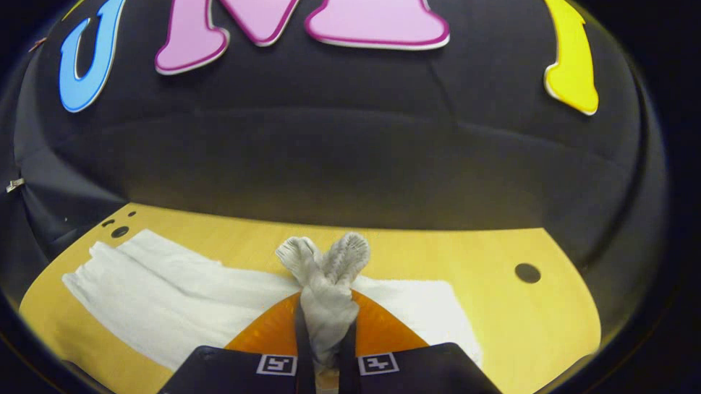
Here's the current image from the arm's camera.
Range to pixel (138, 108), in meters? About 0.346 m
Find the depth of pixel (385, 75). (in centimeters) About 33.1 cm
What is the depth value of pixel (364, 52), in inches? About 12.0 in
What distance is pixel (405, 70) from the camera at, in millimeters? About 326 mm
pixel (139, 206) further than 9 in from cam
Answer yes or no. Yes
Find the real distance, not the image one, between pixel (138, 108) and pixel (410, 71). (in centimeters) About 61.9 cm
